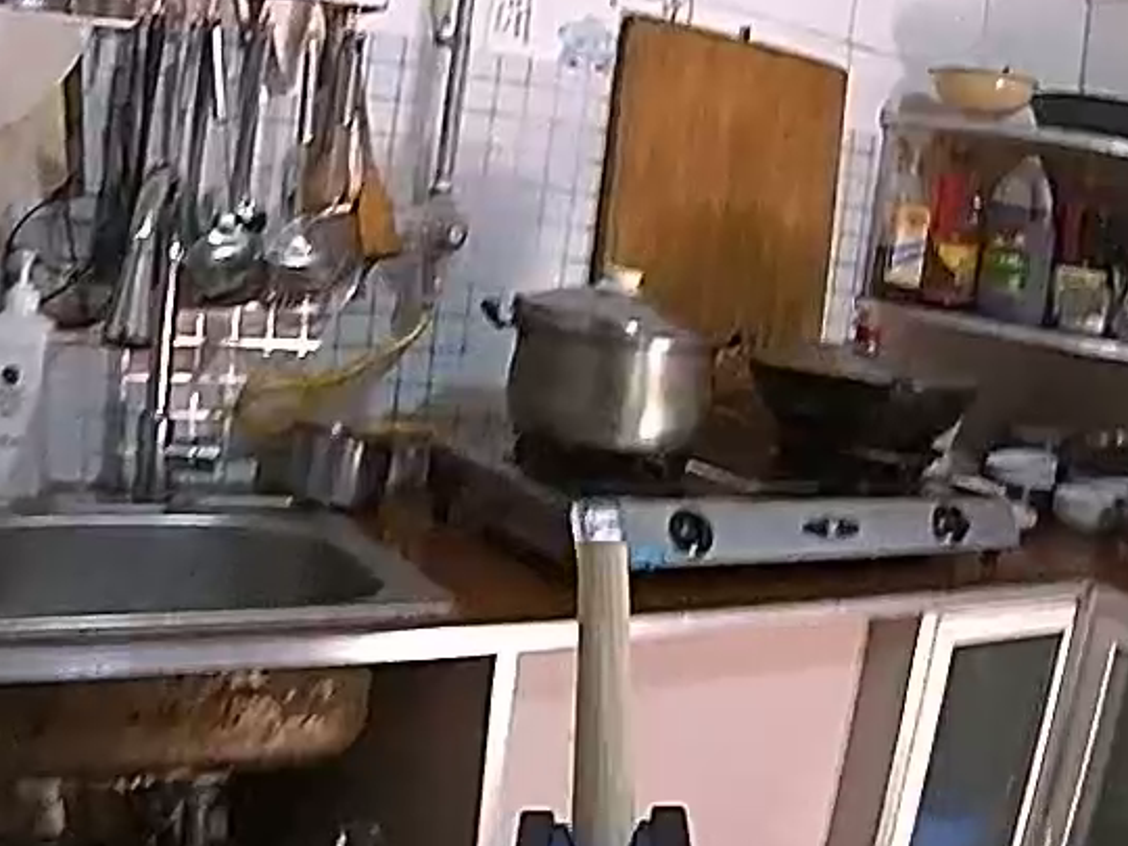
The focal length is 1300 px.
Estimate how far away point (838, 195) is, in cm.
204.1
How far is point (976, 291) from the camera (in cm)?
206.7
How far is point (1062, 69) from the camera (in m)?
2.283
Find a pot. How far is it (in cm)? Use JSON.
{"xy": [602, 377], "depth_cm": 142.9}
